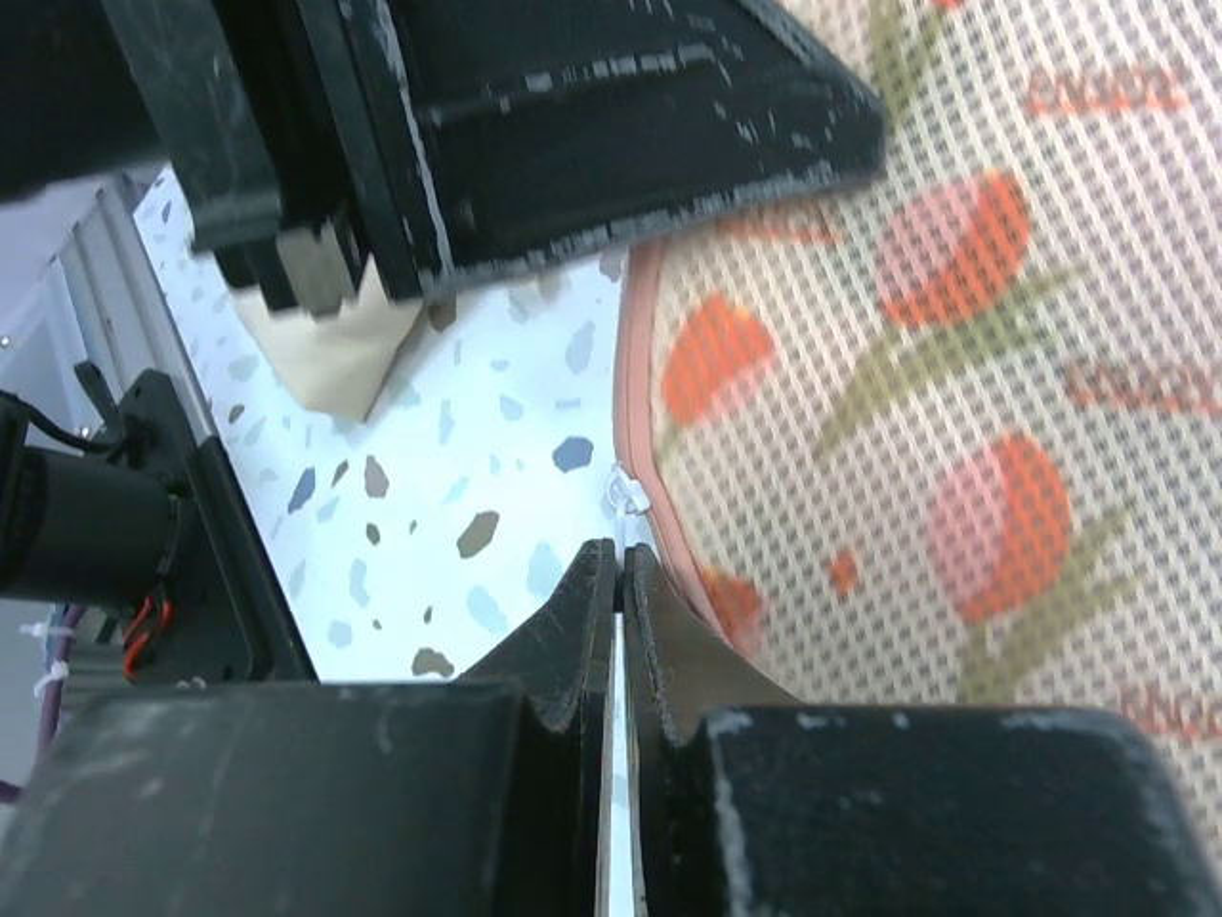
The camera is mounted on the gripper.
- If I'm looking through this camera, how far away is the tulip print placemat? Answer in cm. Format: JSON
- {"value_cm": 12.0}
